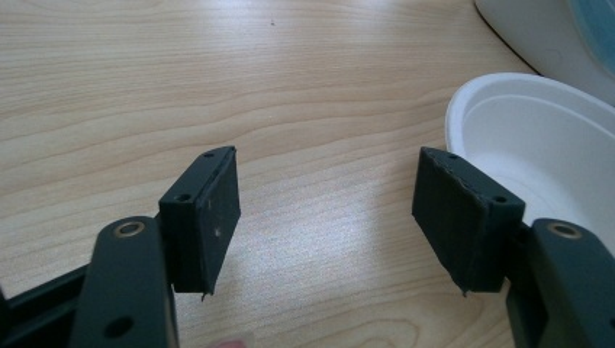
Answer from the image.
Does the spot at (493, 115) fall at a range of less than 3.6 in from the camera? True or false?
false
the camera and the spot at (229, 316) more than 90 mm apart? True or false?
true
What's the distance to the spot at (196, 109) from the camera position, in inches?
Its depth is about 6.6 in.
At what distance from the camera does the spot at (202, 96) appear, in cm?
17.3 cm or so.
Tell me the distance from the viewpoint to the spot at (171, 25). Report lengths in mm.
Around 201 mm.
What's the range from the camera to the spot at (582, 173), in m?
Approximately 0.171 m.
